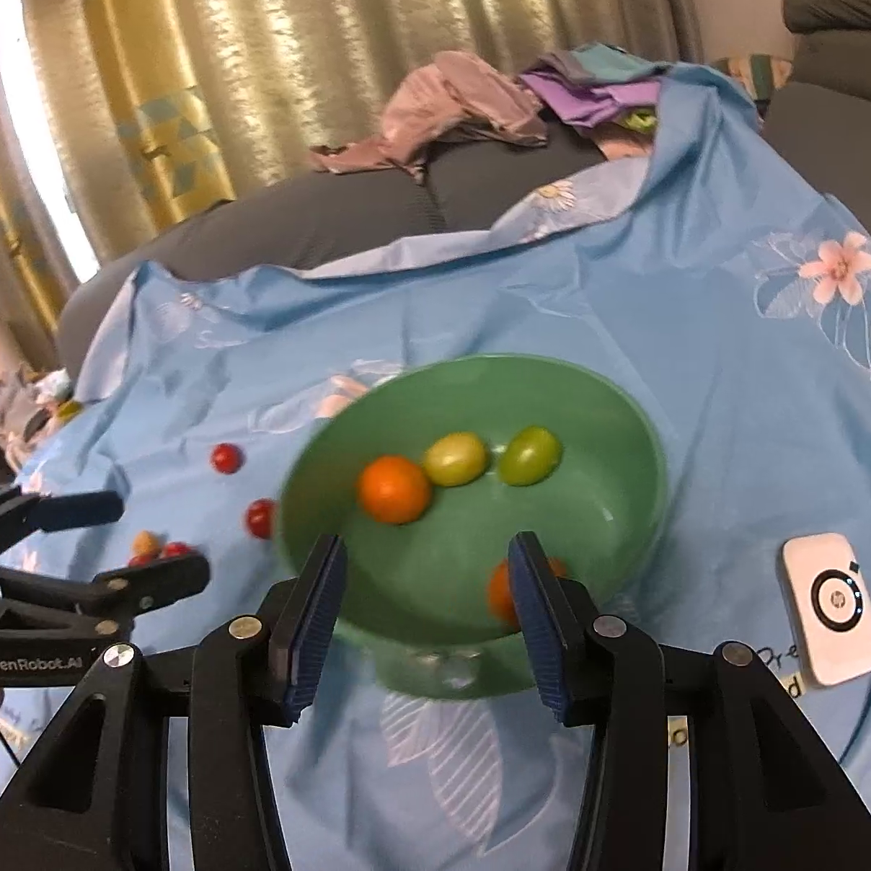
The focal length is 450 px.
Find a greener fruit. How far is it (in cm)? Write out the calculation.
Position in the image: (531, 456)
Edges: (508, 485), (551, 432)
Span in the image = √((551 - 508)² + (485 - 432)²) = 68 px
Physical span ≈ 4.5 cm
Distance from the camera = focal length · physical span / span in the image = 450 · 4.5 / 68 = 29.8 cm
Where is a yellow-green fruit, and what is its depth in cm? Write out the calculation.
Position in the image: (456, 459)
Edges: (443, 436), (469, 482)
Span in the image = √((469 - 443)² + (482 - 436)²) = 53 px
Physical span ≈ 3.6 cm
Distance from the camera = focal length · physical span / span in the image = 450 · 3.6 / 53 = 30.6 cm
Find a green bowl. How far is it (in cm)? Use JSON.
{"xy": [639, 439], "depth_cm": 21.2}
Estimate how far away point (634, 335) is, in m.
0.41
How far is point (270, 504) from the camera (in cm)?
31.5
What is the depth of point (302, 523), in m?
0.24
